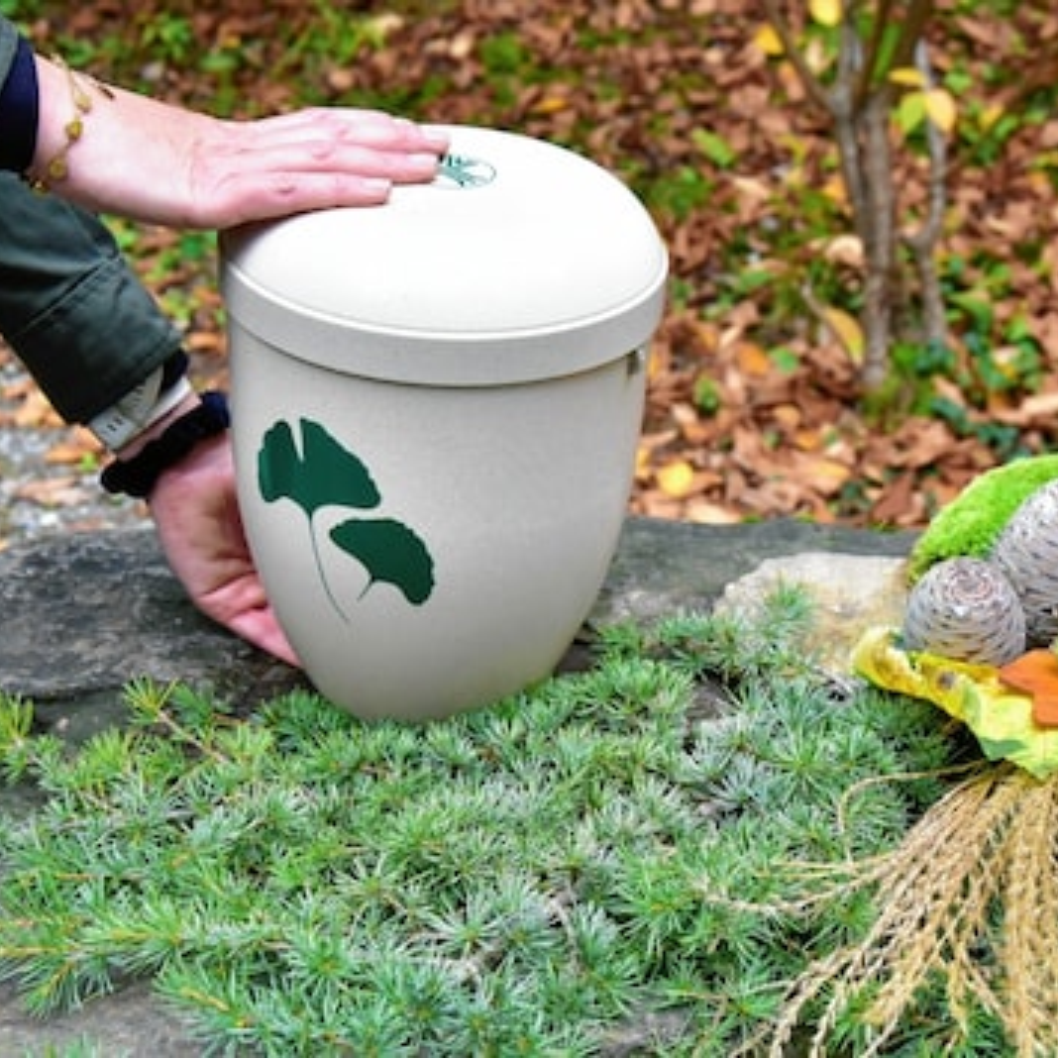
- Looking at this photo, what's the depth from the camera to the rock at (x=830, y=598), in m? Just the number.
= 1.41
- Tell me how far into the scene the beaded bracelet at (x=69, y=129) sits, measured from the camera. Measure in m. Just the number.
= 1.22
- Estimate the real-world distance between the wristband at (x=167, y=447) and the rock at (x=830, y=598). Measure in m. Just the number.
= 0.35
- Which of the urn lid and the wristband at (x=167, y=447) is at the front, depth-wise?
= urn lid
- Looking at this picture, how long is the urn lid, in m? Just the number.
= 0.19
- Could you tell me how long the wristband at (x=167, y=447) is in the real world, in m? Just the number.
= 0.07
